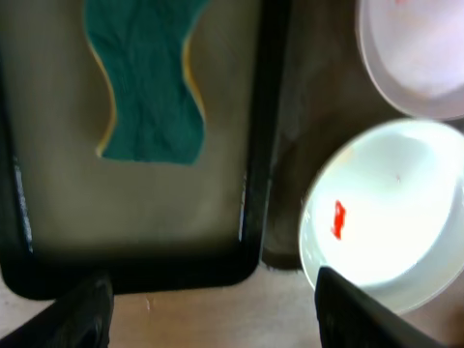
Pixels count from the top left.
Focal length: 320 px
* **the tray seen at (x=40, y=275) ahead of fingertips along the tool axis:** 12 centimetres.
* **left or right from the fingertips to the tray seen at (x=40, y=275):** Left.
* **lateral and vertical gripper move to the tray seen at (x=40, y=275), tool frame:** Left by 14 centimetres, then down by 11 centimetres.
